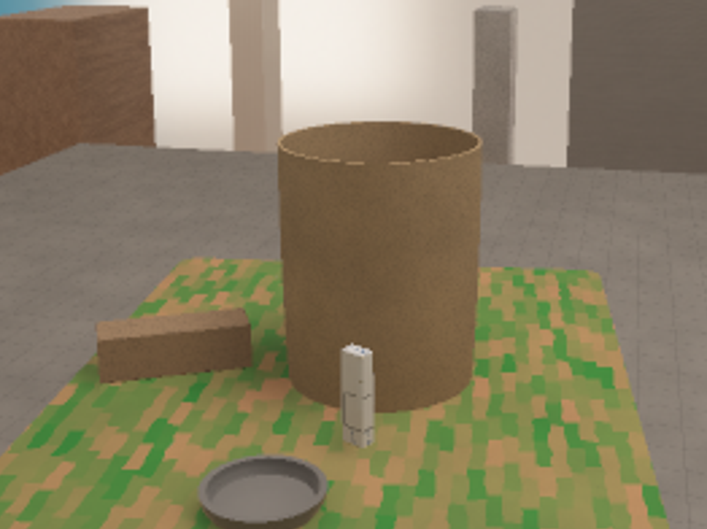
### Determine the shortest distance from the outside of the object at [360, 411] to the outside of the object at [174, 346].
about 13cm

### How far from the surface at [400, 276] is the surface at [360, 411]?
about 9cm

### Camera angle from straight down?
about 71°

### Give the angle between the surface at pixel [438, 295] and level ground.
about 89°

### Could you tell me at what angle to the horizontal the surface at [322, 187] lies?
about 90°

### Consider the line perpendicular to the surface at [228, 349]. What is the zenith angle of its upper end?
about 90°

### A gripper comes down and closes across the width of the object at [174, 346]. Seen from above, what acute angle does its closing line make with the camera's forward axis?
about 14°

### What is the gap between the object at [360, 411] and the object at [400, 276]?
about 3cm

